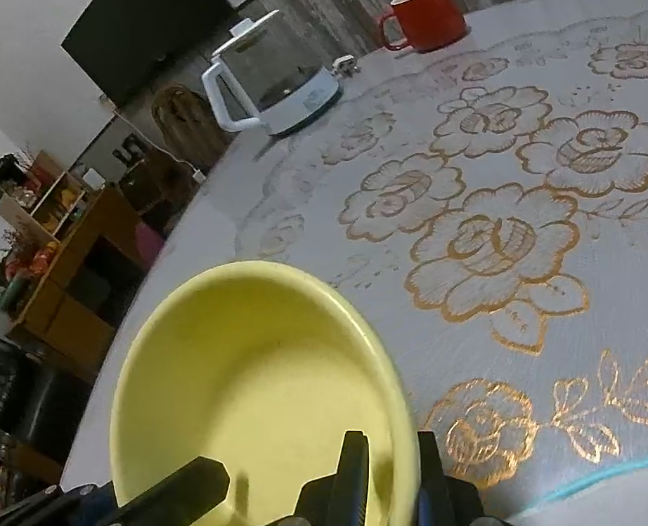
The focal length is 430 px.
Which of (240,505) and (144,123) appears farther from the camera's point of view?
(144,123)

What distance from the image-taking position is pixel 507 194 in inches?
10.70

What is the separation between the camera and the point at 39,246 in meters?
2.578

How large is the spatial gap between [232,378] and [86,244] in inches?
113.66

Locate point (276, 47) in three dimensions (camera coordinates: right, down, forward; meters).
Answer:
(-0.076, -0.310, 0.563)

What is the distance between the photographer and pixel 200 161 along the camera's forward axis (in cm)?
237.2

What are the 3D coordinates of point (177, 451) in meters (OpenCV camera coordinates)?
(-0.060, 0.072, 0.152)

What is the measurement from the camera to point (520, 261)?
229 mm

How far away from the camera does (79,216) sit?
2.699m

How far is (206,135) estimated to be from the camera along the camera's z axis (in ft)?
7.457

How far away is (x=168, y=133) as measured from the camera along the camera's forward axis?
2.315 m

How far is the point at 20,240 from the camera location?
8.164 feet

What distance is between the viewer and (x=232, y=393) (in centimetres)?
16.0

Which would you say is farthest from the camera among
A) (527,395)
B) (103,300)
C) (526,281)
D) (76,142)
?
(103,300)

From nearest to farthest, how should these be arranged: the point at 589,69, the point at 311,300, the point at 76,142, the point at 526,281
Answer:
1. the point at 311,300
2. the point at 526,281
3. the point at 589,69
4. the point at 76,142

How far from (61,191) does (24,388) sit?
56.97 inches

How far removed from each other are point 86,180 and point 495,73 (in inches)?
123.56

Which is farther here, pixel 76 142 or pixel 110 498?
pixel 76 142

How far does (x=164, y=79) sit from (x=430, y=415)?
2403mm

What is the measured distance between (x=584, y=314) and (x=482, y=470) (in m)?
0.091

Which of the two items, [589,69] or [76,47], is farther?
[76,47]

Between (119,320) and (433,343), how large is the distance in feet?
10.014

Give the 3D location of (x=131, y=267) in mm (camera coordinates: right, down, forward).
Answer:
(-1395, -10, 2907)
